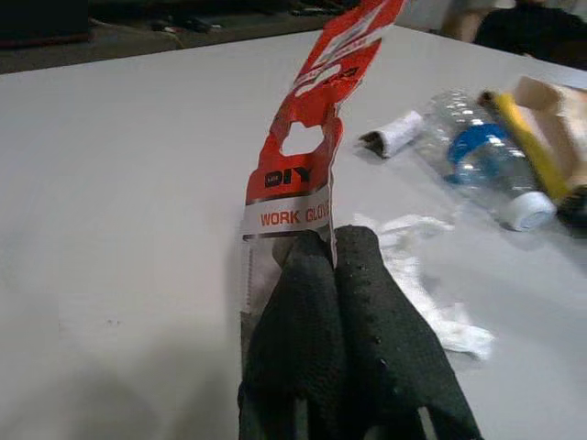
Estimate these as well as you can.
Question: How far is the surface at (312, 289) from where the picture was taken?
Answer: 6.7 cm

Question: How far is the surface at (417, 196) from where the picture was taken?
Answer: 30.7 cm

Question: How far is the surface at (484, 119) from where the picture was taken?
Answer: 32.5 cm

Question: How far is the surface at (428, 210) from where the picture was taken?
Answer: 29.3 cm

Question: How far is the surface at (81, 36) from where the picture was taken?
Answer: 81.6 cm

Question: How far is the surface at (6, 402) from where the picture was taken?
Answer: 14.5 cm

